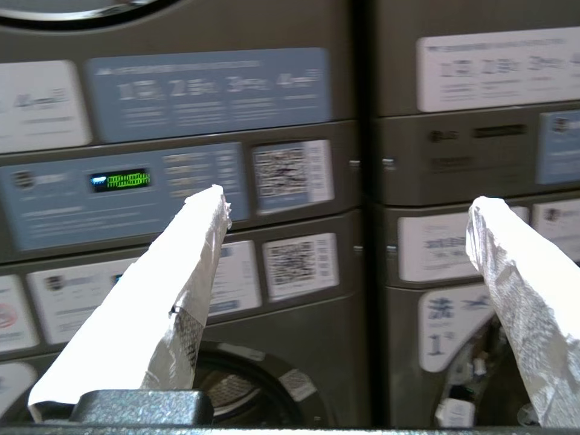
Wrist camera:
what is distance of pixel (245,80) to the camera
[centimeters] 48.6 cm
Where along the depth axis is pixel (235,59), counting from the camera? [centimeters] 47.9 cm
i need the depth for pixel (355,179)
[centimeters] 54.2 cm
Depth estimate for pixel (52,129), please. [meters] 0.471 m
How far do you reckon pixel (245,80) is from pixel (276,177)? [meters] 0.125 m
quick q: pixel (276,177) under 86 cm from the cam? yes
